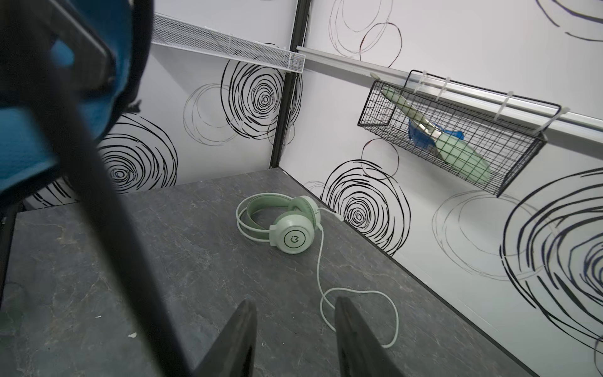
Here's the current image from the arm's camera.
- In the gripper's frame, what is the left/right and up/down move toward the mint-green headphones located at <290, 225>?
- To center the mint-green headphones located at <290, 225> on the tool axis, the gripper moves 0.4 cm to the left and 19.9 cm down.
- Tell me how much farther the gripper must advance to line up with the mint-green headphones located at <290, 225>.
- Roughly 32.8 cm.
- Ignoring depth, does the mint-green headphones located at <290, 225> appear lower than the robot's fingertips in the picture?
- No.
